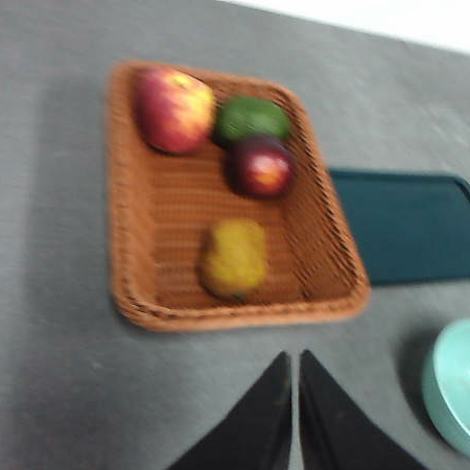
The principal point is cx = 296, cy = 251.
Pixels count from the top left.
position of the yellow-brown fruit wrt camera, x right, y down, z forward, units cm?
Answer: (-4.8, 0.6, 37.0)
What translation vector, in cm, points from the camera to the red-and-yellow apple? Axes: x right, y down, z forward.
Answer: (-11.0, -12.8, 43.1)
